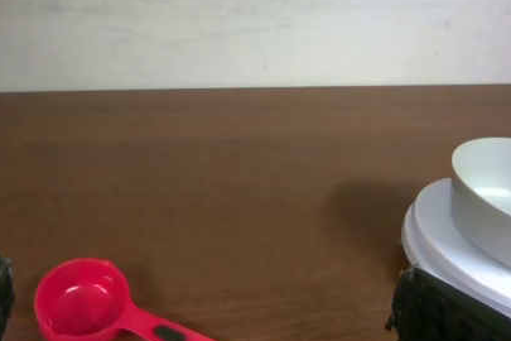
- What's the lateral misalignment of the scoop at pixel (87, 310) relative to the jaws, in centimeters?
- left: 8.2 cm
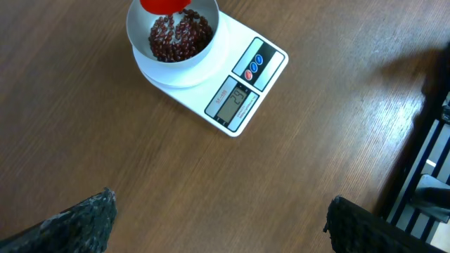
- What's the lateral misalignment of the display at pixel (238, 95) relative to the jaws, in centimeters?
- right: 1.8 cm
